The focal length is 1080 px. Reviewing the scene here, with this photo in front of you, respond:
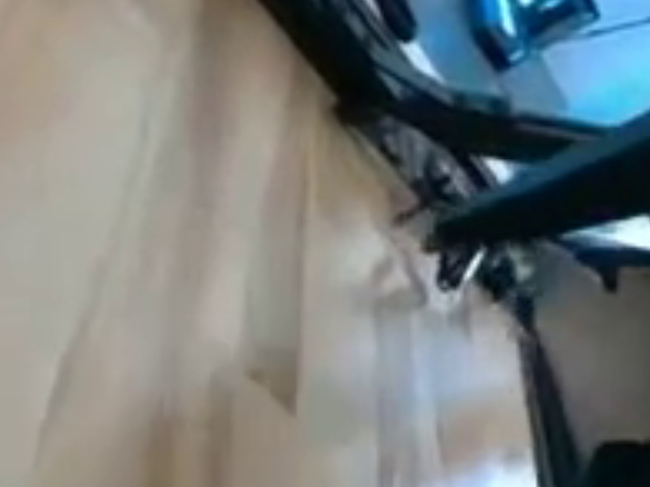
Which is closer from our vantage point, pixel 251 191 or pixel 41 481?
pixel 41 481

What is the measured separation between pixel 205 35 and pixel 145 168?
0.321 feet

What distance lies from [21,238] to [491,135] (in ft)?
0.951

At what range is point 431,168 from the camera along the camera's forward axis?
0.526m

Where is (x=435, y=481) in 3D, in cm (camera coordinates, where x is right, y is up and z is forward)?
(4.0, -8.7, 39.4)

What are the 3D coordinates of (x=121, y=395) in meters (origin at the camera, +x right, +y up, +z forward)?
(-0.047, -0.037, 0.274)

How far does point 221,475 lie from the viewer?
29.0cm

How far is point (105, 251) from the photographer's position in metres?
0.299

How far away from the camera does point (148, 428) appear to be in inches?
10.86

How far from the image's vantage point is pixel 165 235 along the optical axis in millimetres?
325

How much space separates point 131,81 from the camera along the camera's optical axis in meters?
0.353

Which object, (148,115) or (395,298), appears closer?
(148,115)

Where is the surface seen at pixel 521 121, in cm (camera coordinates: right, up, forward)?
(9.5, 5.9, 52.0)

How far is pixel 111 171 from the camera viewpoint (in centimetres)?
31.9

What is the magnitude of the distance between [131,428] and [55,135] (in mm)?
83

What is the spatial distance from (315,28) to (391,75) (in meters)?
0.041

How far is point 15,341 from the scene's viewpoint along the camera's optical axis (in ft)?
0.835

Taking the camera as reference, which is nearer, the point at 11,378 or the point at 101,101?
the point at 11,378

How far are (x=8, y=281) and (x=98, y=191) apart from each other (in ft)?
0.177

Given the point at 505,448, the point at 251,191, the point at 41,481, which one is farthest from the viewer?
the point at 505,448

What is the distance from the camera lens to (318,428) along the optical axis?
1.124 ft

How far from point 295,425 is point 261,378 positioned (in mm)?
18

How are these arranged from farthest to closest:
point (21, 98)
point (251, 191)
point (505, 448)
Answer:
point (505, 448) → point (251, 191) → point (21, 98)
